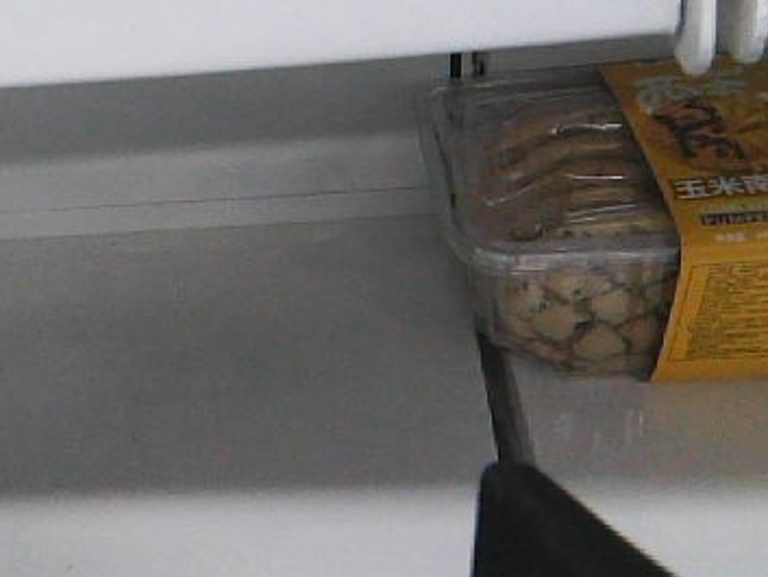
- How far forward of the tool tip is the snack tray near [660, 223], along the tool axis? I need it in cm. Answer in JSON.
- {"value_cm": 29.5}
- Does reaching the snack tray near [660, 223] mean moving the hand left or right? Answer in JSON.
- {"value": "right"}
